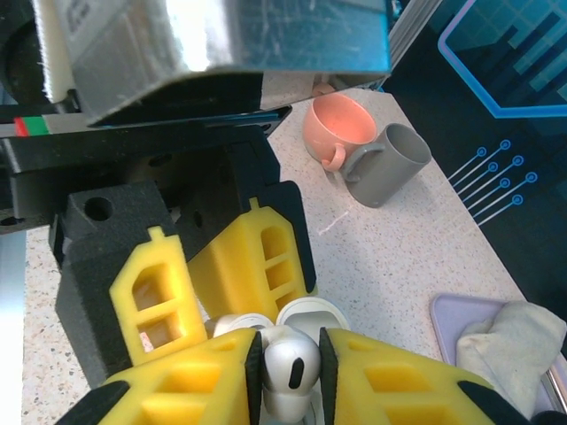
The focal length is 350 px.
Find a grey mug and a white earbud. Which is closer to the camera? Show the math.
Grey mug: at (376, 170), depth ≈ 50.7 cm
White earbud: at (292, 358), depth ≈ 8.0 cm
Comparison: 8.0 < 50.7
Closer to the camera: white earbud
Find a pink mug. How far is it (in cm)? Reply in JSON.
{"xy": [337, 124], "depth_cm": 59.4}
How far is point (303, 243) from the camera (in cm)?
11.8
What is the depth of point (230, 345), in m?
0.080
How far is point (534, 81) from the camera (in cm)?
57.2
